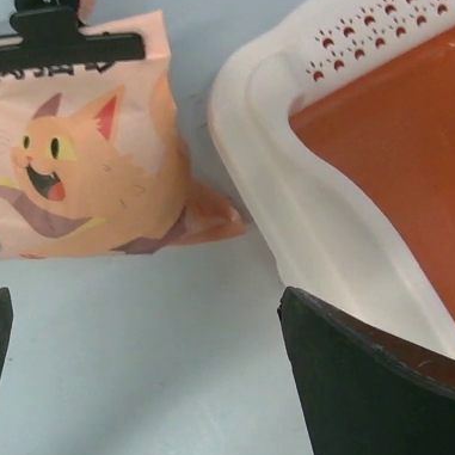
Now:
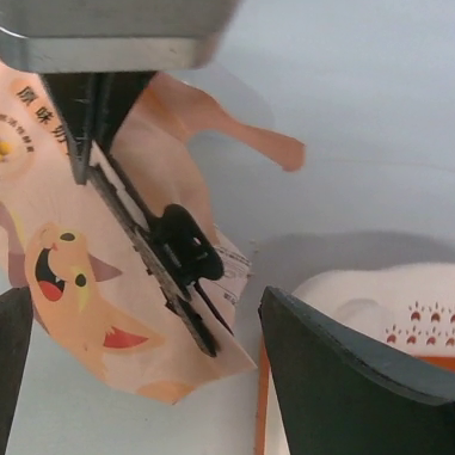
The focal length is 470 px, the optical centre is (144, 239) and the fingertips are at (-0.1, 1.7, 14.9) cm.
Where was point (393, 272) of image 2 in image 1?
[290, 18]
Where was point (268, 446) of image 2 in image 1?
[266, 237]
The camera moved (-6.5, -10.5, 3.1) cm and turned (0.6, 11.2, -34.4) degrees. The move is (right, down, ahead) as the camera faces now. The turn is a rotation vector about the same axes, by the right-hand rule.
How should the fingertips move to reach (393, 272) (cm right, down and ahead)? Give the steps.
In image 1: (290, 18)
Lens distortion: small
With the camera's turn undone = (290, 18) rotated by (-0.6, -11.2, 34.4) degrees = (288, 124)
Disparity in y = 124 - 272 = -148 px
Pixels from centre = 124 - 239 = -115 px
Depth = (focal length · move down - pixels from centre · move ahead) / disparity = (470 · (-10.5) - (-115) · 3.1) / (-148) = (-4935 - (-356.5)) / (-148) = -4578.5 / (-148) = 30.9 cm
Right of the camera ≈ 16.6 cm
Down from the camera ≈ 2.3 cm
Offset = (right, down, depth) - fingertips = (16.6, 2.3, 30.9) - (-0.1, 1.7, 14.9) = (16.7, 0.6, 16.0) cm
Is that point where the fingertips would close? no
